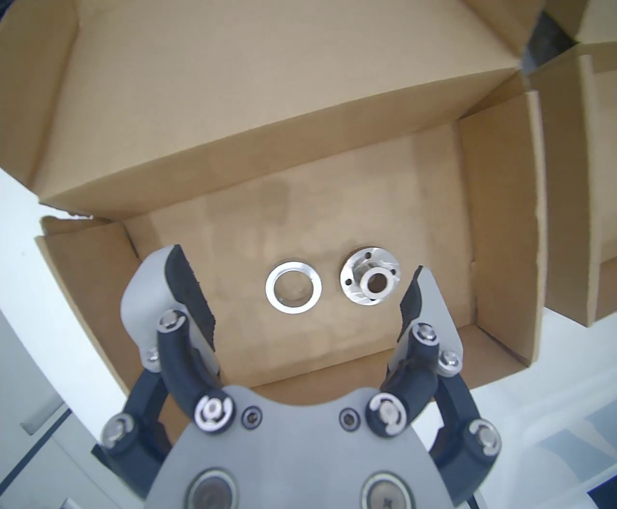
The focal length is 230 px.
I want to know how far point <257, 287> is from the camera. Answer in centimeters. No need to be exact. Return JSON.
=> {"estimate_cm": 21}
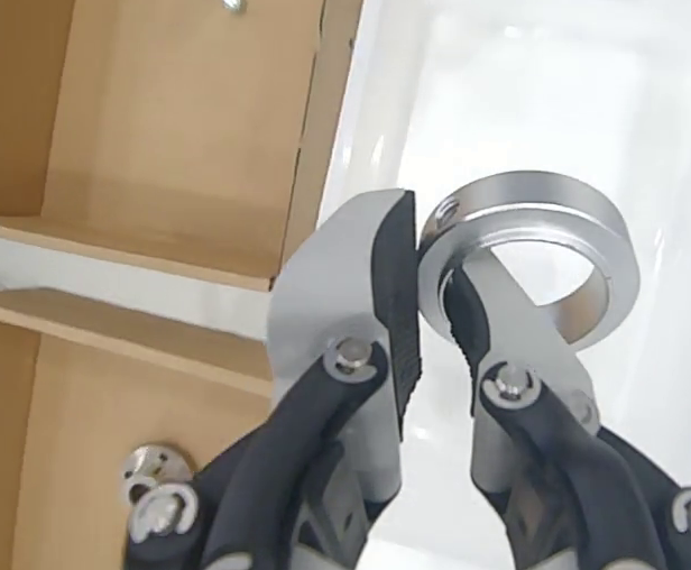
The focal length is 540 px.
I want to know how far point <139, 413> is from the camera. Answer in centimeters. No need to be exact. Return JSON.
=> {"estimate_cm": 40}
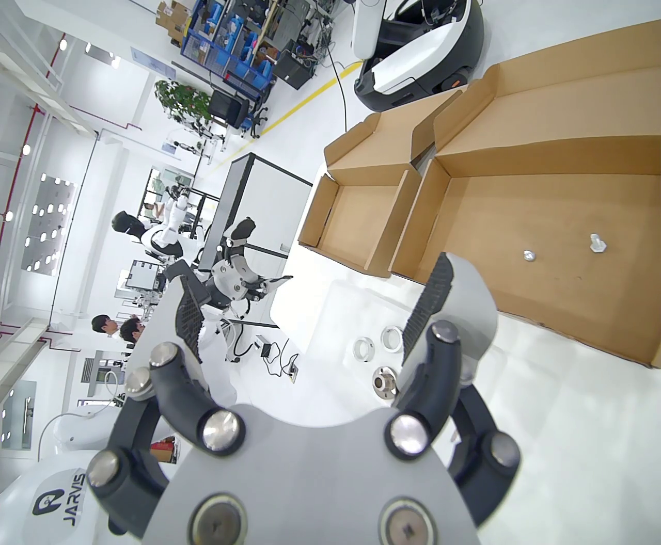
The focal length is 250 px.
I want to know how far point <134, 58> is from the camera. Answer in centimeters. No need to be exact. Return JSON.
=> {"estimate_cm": 386}
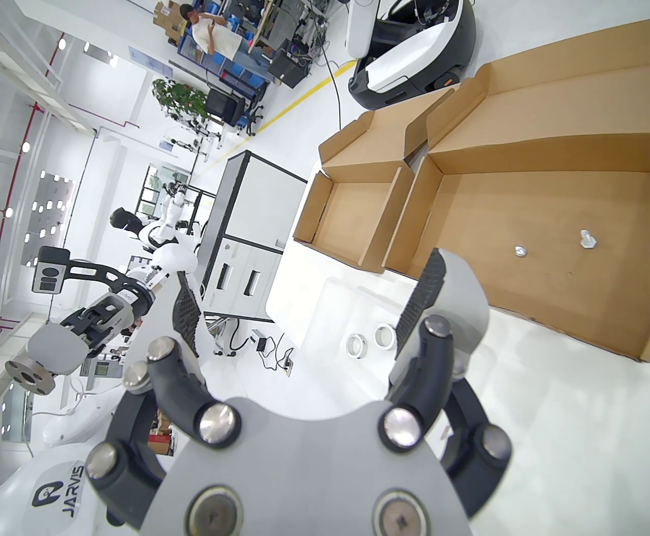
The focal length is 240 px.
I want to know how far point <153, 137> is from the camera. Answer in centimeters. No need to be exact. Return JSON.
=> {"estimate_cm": 530}
